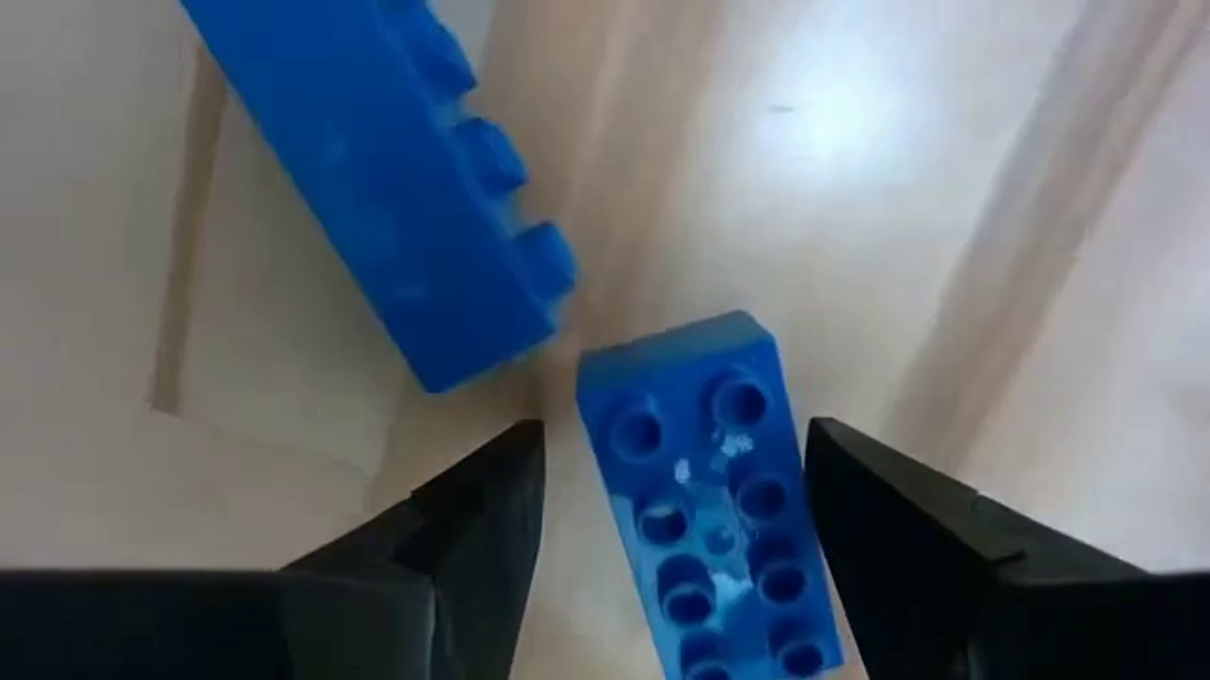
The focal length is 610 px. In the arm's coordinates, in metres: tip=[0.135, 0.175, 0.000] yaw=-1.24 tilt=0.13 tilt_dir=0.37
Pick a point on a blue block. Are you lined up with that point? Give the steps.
Blue block: at (709, 493)
Where the gripper would land: (672, 447)
Offset right in the image ≈ 0.006 m
Offset up in the image ≈ -0.004 m
Image right, in the arm's axes = (cos(yaw), sin(yaw)) = (cos(-1.24), sin(-1.24)) = (0.325, -0.946)
Image up, in the arm's axes = (-sin(yaw), cos(yaw)) = (0.946, 0.325)
Move = offset right · image right + offset up · image up = 0.006 · (0.325, -0.946) + (-0.004) · (0.946, 0.325) = (-0.002, -0.007) m
Target = tip + move = (0.135, 0.175) + (-0.002, -0.007) = (0.133, 0.168) m
Distance to move = √((-0.002)² + (-0.007)²) = 0.007 m
Lined up (within 0.02 m)? 0.007 < 0.02, so yes
